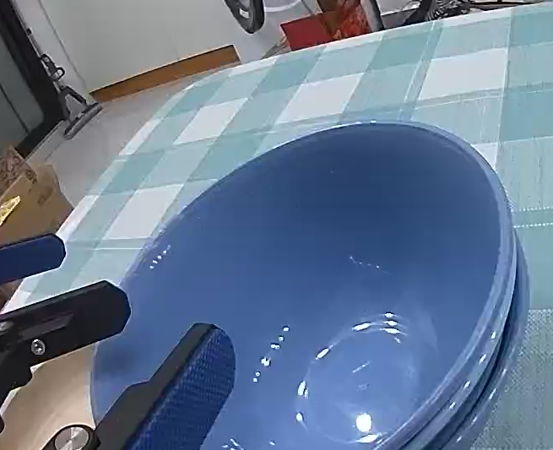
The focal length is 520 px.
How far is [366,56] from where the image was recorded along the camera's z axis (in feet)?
1.770

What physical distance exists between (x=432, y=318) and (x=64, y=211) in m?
1.361

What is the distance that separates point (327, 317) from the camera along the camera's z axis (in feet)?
0.825

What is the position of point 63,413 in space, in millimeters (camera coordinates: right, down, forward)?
(-151, 123, 311)

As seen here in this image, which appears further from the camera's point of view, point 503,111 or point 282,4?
point 282,4

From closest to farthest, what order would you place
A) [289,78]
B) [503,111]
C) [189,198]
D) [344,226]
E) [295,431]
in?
[295,431]
[344,226]
[503,111]
[189,198]
[289,78]

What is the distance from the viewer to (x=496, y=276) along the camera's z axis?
13.0 centimetres

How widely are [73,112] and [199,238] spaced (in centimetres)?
279.3

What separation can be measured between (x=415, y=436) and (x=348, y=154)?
0.139m

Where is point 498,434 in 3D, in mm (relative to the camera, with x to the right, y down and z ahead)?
(89, 93, 196)

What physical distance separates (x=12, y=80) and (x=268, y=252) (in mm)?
2723

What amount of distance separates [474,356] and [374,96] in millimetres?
376

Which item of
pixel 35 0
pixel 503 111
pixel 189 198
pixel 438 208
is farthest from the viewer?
pixel 35 0

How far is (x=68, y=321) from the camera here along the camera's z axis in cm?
16.5

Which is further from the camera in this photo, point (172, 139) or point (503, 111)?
point (172, 139)

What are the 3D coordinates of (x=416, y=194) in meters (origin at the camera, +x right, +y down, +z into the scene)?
(0.058, -0.012, 0.208)

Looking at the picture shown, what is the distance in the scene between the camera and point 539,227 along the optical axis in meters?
0.264

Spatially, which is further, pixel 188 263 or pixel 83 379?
pixel 83 379

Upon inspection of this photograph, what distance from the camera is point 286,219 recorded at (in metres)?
0.251

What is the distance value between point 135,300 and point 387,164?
0.128m

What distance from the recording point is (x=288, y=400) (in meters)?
0.234

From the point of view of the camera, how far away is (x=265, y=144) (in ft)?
1.603

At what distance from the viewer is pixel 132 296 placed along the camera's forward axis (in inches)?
8.94
